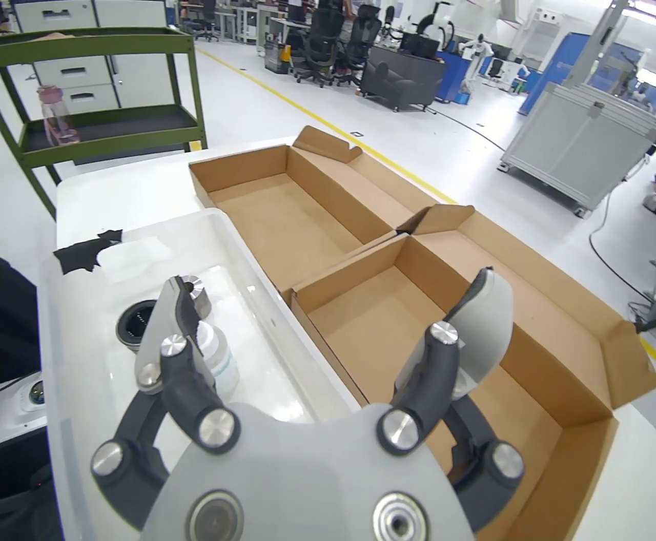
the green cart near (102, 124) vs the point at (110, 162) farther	the point at (110, 162)
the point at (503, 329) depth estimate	0.08 m
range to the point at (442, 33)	2.72 m
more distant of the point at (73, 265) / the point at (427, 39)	the point at (427, 39)
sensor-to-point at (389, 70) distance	2.92 m
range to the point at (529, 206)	1.90 m
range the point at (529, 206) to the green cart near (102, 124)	2.77 m
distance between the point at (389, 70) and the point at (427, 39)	0.52 m
